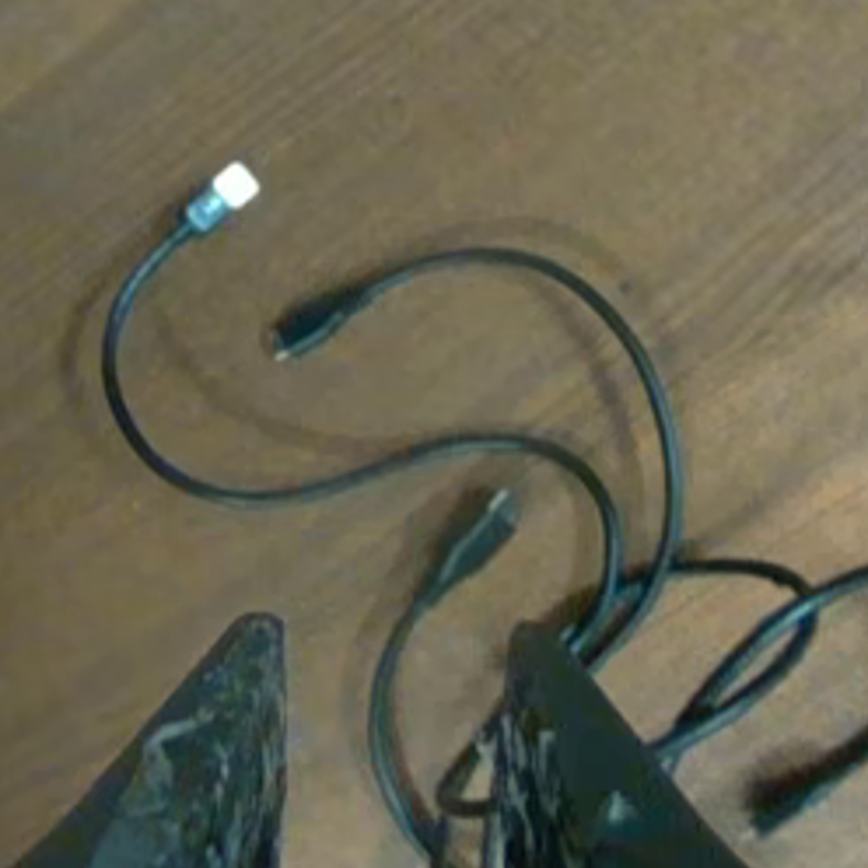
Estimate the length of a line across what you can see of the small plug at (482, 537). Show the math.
Physical size ≈ 4.6 cm
Edges: (432, 596), (514, 501)
Apparent size = sqrt((514 - 432)^2 + (596 - 501)^2) = 125 px
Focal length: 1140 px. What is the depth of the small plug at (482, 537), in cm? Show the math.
Depth = focal length * physical size / apparent size = 1140 * 4.6 / 125 = 42.0 cm
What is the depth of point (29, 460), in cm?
48.5
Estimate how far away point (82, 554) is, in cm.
47.2
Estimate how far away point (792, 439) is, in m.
0.403
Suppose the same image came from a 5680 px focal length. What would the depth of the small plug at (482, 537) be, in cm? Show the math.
Depth = focal length * physical size / apparent size = 5680 * 4.6 / 125 = 209.0 cm
